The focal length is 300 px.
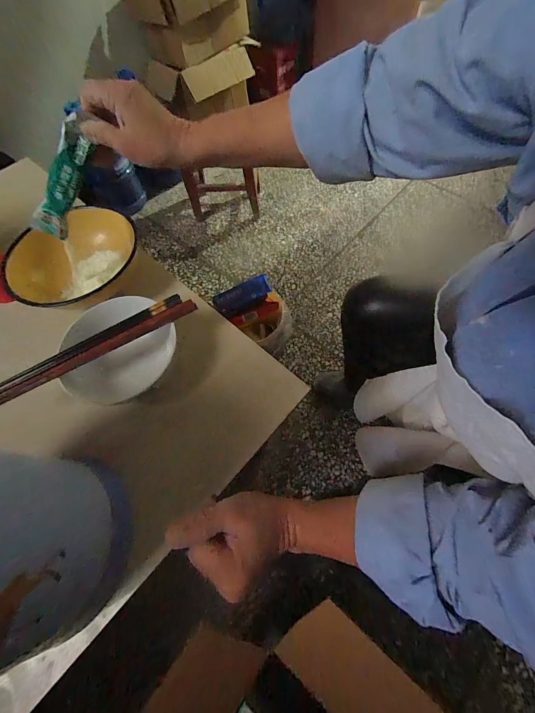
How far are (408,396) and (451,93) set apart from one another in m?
0.44

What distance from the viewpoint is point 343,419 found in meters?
0.82

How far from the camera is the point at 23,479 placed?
0.32 meters

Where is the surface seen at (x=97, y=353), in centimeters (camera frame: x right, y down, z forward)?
(-19.2, -0.6, 34.5)

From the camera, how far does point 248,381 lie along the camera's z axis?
0.40m

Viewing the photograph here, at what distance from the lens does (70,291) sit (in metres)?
0.44

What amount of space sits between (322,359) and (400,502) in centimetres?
62.9

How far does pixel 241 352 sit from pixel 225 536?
21.6 cm

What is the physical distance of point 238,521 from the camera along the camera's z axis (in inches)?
10.49

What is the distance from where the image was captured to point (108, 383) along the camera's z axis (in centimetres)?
38.6

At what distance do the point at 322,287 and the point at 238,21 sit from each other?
101.6 cm

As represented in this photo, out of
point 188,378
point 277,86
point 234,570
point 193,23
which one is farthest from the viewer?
point 277,86

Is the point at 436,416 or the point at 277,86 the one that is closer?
the point at 436,416

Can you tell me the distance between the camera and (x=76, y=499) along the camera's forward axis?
325 mm

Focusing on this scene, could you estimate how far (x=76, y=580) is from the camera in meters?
0.28

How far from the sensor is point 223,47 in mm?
1036

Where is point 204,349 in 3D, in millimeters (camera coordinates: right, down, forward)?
(-85, -13, 413)

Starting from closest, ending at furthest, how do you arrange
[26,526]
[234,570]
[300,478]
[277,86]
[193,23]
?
1. [234,570]
2. [26,526]
3. [300,478]
4. [193,23]
5. [277,86]

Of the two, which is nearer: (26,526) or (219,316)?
(26,526)

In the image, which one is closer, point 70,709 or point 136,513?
point 136,513

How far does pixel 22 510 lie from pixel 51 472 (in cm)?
3.7

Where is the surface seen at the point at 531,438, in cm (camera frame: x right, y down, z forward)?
(15.3, 4.6, 17.6)

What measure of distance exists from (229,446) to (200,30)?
54.88 inches
